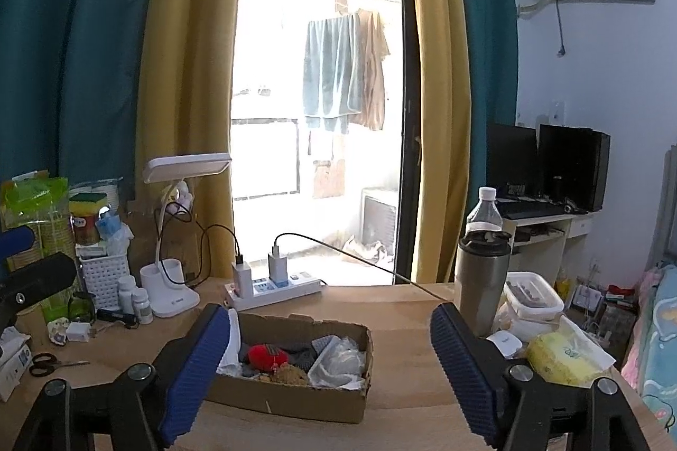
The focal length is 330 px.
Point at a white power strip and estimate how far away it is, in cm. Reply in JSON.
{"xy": [300, 284], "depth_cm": 63.7}
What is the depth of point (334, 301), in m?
0.625
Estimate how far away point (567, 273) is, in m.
1.661
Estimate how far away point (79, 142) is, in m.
0.599
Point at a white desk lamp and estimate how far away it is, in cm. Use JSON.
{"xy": [171, 296], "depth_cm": 57.4}
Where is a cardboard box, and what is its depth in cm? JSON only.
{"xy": [271, 398], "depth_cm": 32.1}
